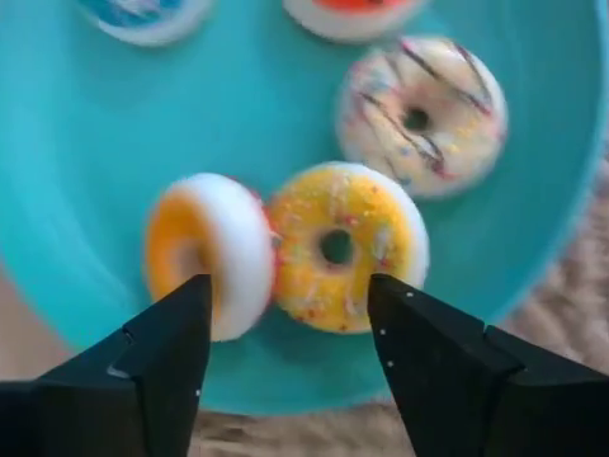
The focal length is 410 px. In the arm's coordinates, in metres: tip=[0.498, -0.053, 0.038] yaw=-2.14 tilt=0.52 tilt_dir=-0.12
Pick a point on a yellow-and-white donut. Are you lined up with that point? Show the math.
Yellow-and-white donut: at (208, 258)
Spot straight below the gripper: (304, 294)
Offset right in the picture ≈ -0.026 m
Offset up in the picture ≈ 0.011 m
Picture right, in the arm's axes = (cos(yaw), sin(yaw)) = (cos(-2.14), sin(-2.14)) = (-0.539, -0.842)
Picture up, in the arm's axes = (-sin(yaw), cos(yaw)) = (0.842, -0.539)
Move = offset right × picture right + offset up × picture up = -0.026 × (-0.539, -0.842) + 0.011 × (0.842, -0.539) = (0.023, 0.016) m
Target = tip + move = (0.498, -0.053) + (0.023, 0.016) = (0.521, -0.037) m
Length of the move = √(0.023² + 0.016²) = 0.028 m
Lined up (within 0.02 m)? 0.028 ≥ 0.02, so no
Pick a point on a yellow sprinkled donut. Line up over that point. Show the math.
Yellow sprinkled donut: at (344, 248)
Spot straight below the gripper: (304, 294)
Offset right in the picture ≈ 0.012 m
Offset up in the picture ≈ 0.013 m
Picture right, in the arm's axes = (cos(yaw), sin(yaw)) = (cos(-2.14), sin(-2.14)) = (-0.539, -0.842)
Picture up, in the arm's axes = (-sin(yaw), cos(yaw)) = (0.842, -0.539)
Move = offset right × picture right + offset up × picture up = 0.012 × (-0.539, -0.842) + 0.013 × (0.842, -0.539) = (0.004, -0.017) m
Target = tip + move = (0.498, -0.053) + (0.004, -0.017) = (0.502, -0.070) m
Length of the move = √(0.004² + (-0.017)²) = 0.017 m
Lined up already (within 0.02 m)? 0.017 < 0.02, so yes
